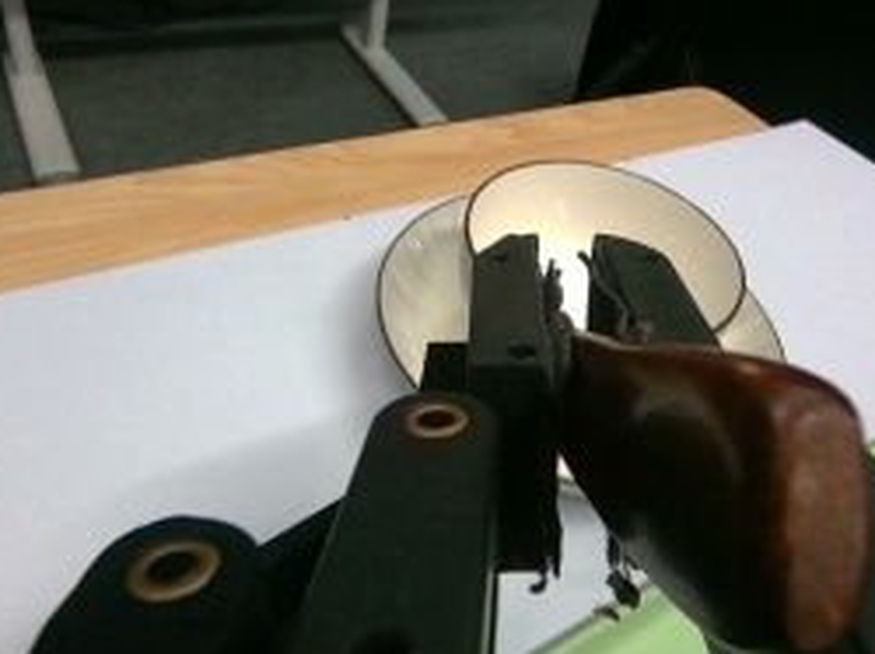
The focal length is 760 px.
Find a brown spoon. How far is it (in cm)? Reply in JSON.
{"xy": [743, 508], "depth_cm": 5.5}
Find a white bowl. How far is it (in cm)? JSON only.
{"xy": [561, 201], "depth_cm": 34.4}
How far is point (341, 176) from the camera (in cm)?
46.0
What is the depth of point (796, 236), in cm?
47.5
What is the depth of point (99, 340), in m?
0.306
